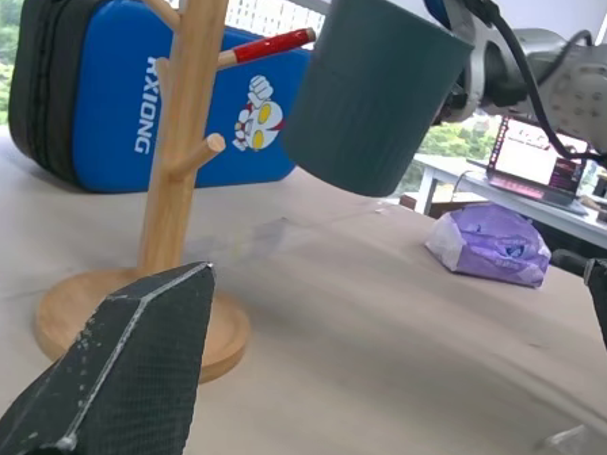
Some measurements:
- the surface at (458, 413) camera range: 31.6 cm
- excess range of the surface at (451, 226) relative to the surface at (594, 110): 24.9 cm
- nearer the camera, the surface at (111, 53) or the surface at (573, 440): The surface at (573, 440)
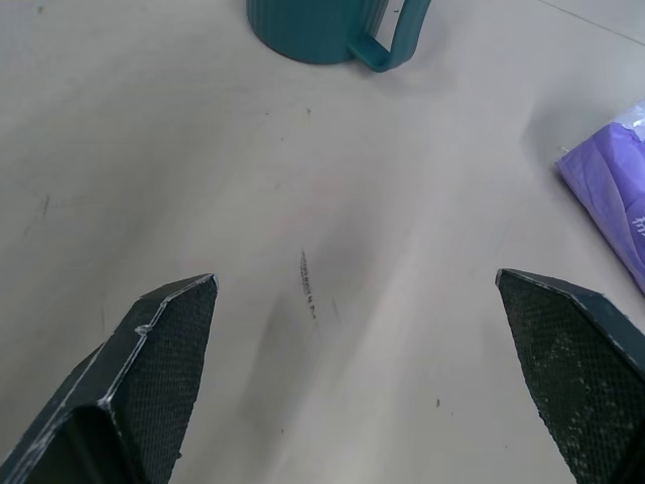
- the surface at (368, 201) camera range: 16.7 cm
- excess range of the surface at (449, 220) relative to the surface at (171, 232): 2.5 cm
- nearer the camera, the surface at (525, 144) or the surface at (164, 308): The surface at (164, 308)
